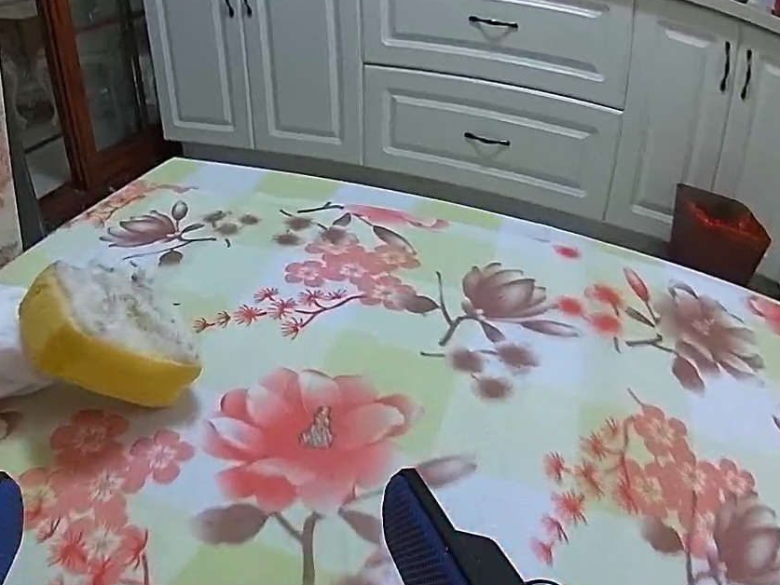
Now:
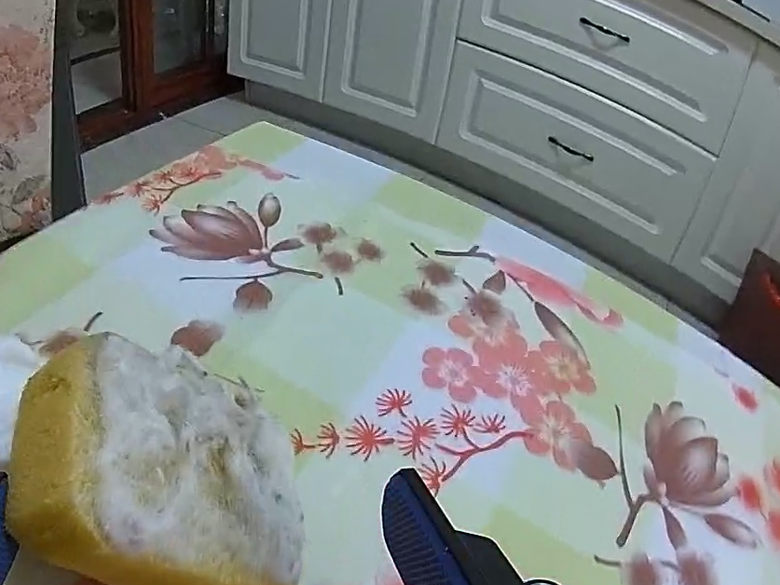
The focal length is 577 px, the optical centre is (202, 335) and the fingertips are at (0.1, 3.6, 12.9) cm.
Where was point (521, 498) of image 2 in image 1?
[358, 329]
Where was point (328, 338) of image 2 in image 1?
[221, 270]
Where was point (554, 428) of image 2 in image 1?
[383, 290]
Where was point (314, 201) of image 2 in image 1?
[210, 199]
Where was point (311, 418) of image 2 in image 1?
[212, 311]
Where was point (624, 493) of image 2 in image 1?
[444, 317]
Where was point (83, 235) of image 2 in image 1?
[50, 248]
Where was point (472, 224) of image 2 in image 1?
[330, 190]
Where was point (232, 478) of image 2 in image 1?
[143, 315]
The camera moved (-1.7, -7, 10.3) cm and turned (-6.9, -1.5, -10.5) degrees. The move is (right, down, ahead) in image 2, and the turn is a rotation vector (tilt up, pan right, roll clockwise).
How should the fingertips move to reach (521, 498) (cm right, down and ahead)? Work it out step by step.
Match in image 1: (358, 329)
Lens distortion: too large to triangulate
Depth ≈ 15.2 cm
Right of the camera ≈ 9.8 cm
Down from the camera ≈ 5.0 cm
Offset = (right, down, depth) - fingertips = (9.8, 5.0, 15.2) - (0.1, 3.6, 12.9) = (9.7, 1.4, 2.3) cm
Between the fingers? no
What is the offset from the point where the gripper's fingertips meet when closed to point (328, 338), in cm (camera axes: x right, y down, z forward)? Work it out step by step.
Match in image 1: (221, 270)
Lens distortion: small
Corrected for the turn = (221, 270) rotated by (6.9, 1.5, 10.5) degrees = (255, 205)
Parallax in y = 205 - 338 = -133 px
Pixels from centre = 205 - 335 = -130 px
Depth = (focal length * move down - pixels from centre * move ahead) / parallax = (577 * (-7) - (-130) * 10.3) / (-133) = (-4039 - (-1339)) / (-133) = -2700 / (-133) = 20.3 cm
Right of the camera = (x - centre x) * depth / focal length = (328 - 202) * 20.3 / 577 = 4.4 cm
Down from the camera = (y - centre y) * depth / focal length = (338 - 335) * 20.3 / 577 = 0.1 cm
Offset = (right, down, depth) - fingertips = (4.4, 0.1, 20.3) - (0.1, 3.6, 12.9) = (4.3, -3.5, 7.4) cm
Between the fingers? no
